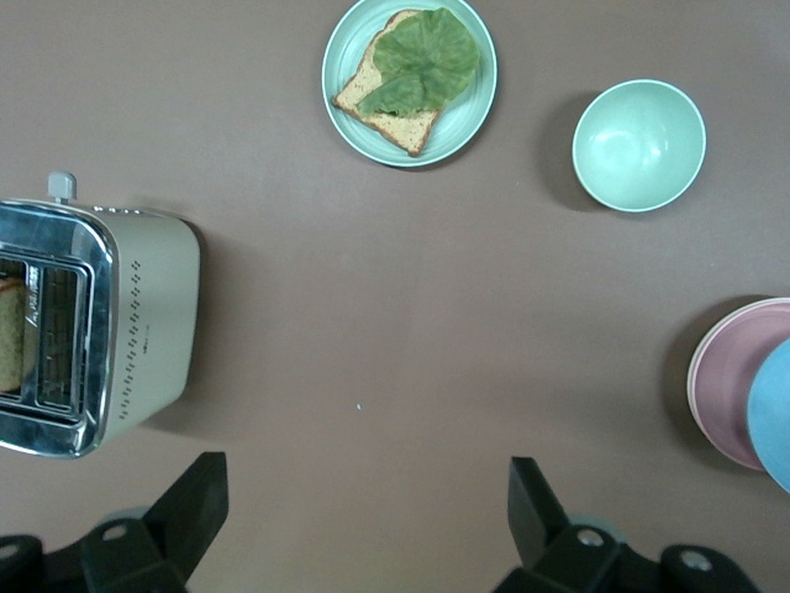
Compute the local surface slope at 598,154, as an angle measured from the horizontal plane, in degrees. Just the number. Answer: 15
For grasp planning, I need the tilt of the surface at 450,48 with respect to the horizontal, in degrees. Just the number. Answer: 1
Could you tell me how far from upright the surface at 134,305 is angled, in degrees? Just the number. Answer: 2
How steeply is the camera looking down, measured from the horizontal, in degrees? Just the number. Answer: 81
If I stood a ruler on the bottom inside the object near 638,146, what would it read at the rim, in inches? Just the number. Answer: 1.3
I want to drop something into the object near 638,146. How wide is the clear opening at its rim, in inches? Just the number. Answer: 4.9
